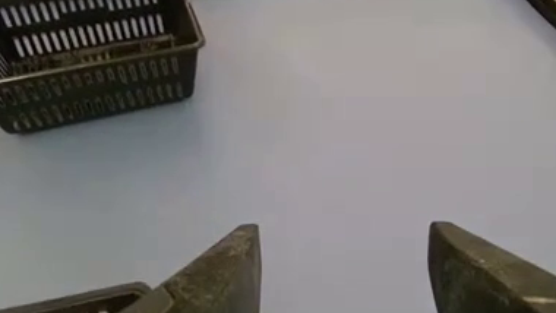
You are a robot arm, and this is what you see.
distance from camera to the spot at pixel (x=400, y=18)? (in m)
0.434 meters
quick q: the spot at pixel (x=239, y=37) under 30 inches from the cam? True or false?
True
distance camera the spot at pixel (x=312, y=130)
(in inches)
13.2 inches
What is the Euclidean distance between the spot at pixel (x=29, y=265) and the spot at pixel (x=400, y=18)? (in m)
0.354 meters
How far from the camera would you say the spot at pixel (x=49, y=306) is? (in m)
0.190 meters
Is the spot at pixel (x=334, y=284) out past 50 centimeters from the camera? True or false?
False
